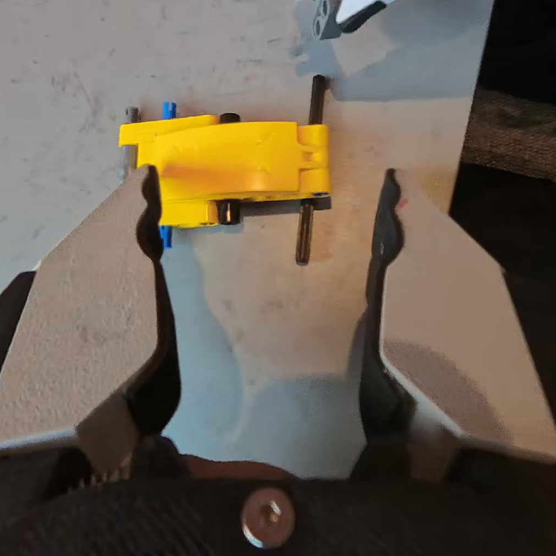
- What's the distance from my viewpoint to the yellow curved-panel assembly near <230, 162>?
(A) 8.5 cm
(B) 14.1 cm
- (B)
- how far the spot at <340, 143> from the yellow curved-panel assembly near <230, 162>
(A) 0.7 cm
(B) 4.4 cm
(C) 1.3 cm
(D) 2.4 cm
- (B)
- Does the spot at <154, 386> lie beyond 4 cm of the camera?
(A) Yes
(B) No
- (A)
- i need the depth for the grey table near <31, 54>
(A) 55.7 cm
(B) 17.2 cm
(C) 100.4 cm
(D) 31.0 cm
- (B)
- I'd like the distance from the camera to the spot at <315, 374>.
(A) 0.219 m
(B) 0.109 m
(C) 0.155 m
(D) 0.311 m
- (C)
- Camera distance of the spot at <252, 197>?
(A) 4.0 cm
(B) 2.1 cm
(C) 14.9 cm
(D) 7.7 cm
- (C)
